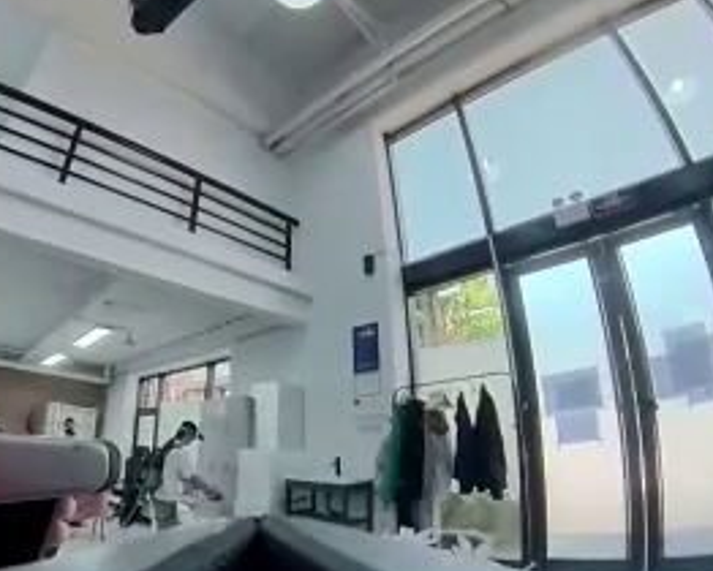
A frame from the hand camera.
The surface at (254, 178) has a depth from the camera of 4387 mm.
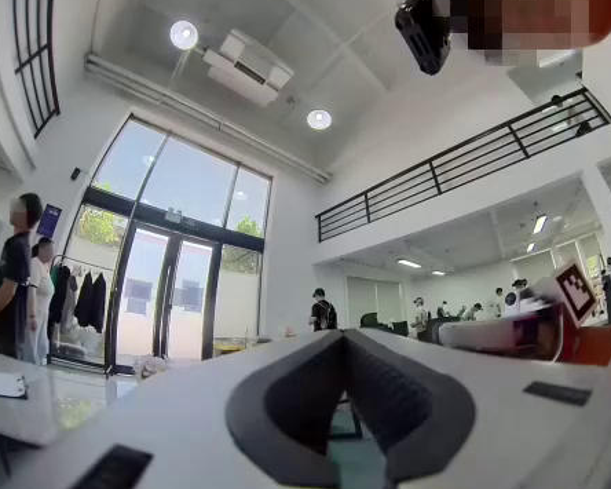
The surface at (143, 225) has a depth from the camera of 3009 mm.
